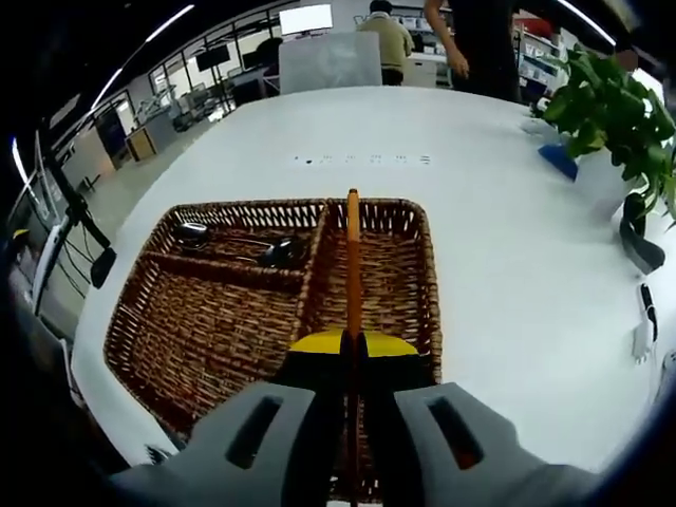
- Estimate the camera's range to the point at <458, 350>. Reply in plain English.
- The point at <458, 350> appears at a camera distance of 0.163 meters.
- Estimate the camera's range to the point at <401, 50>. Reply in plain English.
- The point at <401, 50> appears at a camera distance of 1.472 meters.
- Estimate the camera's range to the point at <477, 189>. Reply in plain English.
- The point at <477, 189> appears at a camera distance of 0.305 meters.
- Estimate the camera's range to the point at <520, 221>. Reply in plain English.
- The point at <520, 221> appears at a camera distance of 0.255 meters.
